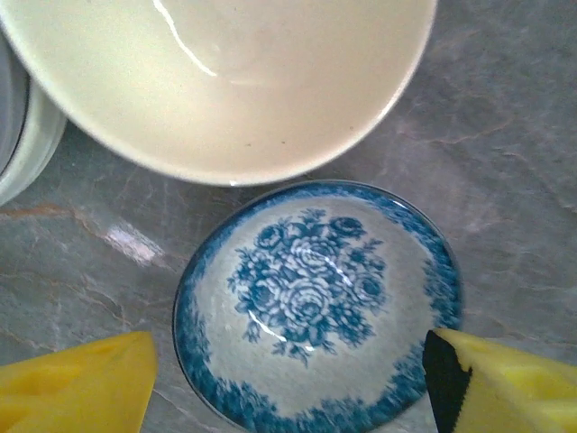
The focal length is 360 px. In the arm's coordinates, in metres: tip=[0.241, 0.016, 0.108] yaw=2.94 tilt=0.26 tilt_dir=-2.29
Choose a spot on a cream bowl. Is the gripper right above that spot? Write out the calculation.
Cream bowl: pixel (226, 73)
Spot straight below the gripper: (267, 250)
Error right in the image ≈ -0.015 m
Error up in the image ≈ 0.081 m
Image right, in the arm's axes = (cos(yaw), sin(yaw)) = (cos(2.94), sin(2.94)) = (-0.980, 0.200)
Image up, in the arm's axes = (-sin(yaw), cos(yaw)) = (-0.200, -0.980)
Move = error right × image right + error up × image up = -0.015 × (-0.980, 0.200) + 0.081 × (-0.200, -0.980) = (-0.002, -0.082) m
Goal = tip + move = (0.241, 0.016) + (-0.002, -0.082) = (0.239, -0.066) m
Distance to move = √((-0.002)² + (-0.082)²) = 0.082 m
Lined up (within 0.02 m)? 0.082 ≥ 0.02, so no
